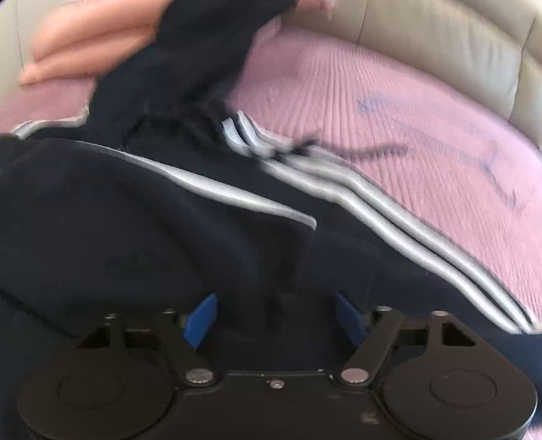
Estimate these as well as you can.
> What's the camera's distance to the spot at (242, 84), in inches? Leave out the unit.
13.7
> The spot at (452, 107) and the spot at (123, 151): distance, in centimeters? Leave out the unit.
71.4
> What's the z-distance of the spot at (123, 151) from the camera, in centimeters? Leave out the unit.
19.7
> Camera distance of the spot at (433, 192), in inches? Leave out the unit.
9.5
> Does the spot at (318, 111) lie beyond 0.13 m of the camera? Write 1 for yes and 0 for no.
1
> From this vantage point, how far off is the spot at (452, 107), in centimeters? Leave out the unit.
51.9
